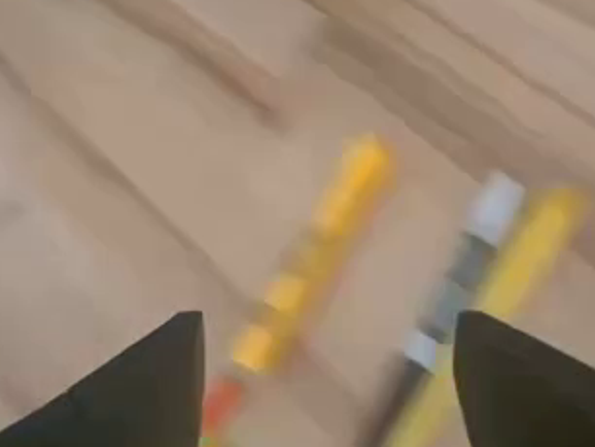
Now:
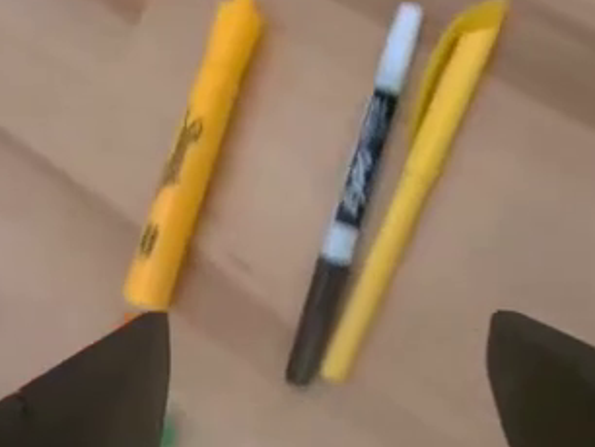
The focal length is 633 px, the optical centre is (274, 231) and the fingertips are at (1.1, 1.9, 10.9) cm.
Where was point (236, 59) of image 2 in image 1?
[364, 188]
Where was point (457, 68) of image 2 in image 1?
[540, 232]
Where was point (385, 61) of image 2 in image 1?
[479, 212]
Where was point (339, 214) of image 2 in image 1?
[425, 327]
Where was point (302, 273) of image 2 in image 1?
[384, 368]
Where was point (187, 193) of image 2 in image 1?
[305, 285]
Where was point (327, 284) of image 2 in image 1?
[407, 382]
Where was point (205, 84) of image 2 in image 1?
[336, 202]
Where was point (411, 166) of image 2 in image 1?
[490, 299]
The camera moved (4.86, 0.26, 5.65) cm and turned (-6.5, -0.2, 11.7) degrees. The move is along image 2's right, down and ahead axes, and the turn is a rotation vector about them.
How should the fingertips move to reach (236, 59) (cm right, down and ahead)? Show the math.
Match in image 1: (364, 188)
Lens distortion: small
Corrected for the turn = (364, 188) rotated by (6.5, 0.2, -11.7) degrees = (350, 97)
Disparity in x = 350 - 236 = 114 px
Pixels from centre = 350 - 274 = 76 px
Depth = (focal length * move right - pixels from centre * move ahead) / disparity = (633 * 4.86 - 76 * 5.65) / 114 = (3076.38 - 429.4) / 114 = 2646.98 / 114 = 23.2 cm
Right of the camera = (x - centre x) * depth / focal length = (236 - 274) * 23.2 / 633 = -1.4 cm
Down from the camera = (y - centre y) * depth / focal length = (59 - 231) * 23.2 / 633 = -6.3 cm
From the fingertips = (right, down, depth) - fingertips = (-1.4, -6.3, 23.2) - (1.1, 1.9, 10.9) = (-2.5, -8.2, 12.3) cm
Would closing now pinch that exact spot? no
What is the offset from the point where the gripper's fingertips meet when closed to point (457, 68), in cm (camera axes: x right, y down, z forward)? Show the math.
Match in image 1: (540, 232)
Lens distortion: small
Corrected for the turn = (540, 232) rotated by (6.5, 0.2, -11.7) degrees = (533, 105)
Disparity in x = 533 - 457 = 76 px
Pixels from centre = 533 - 274 = 259 px
Depth = (focal length * move right - pixels from centre * move ahead) / disparity = (633 * 4.86 - 259 * 5.65) / 76 = (3076.38 - 1463.35) / 76 = 1613.03 / 76 = 21.2 cm
Right of the camera = (x - centre x) * depth / focal length = (457 - 274) * 21.2 / 633 = 6.1 cm
Down from the camera = (y - centre y) * depth / focal length = (68 - 231) * 21.2 / 633 = -5.5 cm
From the fingertips = (right, down, depth) - fingertips = (6.1, -5.5, 21.2) - (1.1, 1.9, 10.9) = (5.0, -7.4, 10.3) cm
Would closing now pinch that exact spot? no
